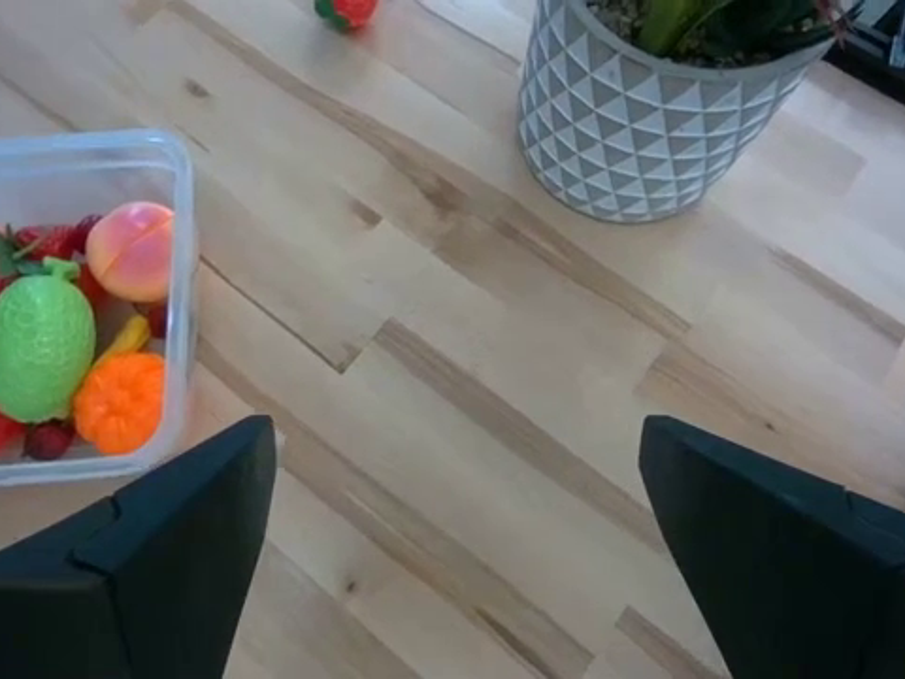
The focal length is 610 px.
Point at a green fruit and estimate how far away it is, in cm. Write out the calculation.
Position in the image: (36, 338)
Edges: (38, 276), (38, 421)
Size in pixels = 421 - 276 = 145 px
Real size ≈ 7.0 cm
Depth = focal length × real size / size in pixels = 610 × 7.0 / 145 = 29.4 cm
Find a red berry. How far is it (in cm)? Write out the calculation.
Position in the image: (49, 436)
Edges: (25, 440), (72, 440)
Size in pixels = 72 - 25 = 47 px
Real size ≈ 2.2 cm
Depth = focal length × real size / size in pixels = 610 × 2.2 / 47 = 28.6 cm
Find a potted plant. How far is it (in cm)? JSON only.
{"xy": [660, 78], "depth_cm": 25.7}
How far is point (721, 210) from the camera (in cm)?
36.8
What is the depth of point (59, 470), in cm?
27.6
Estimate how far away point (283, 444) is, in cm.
32.3
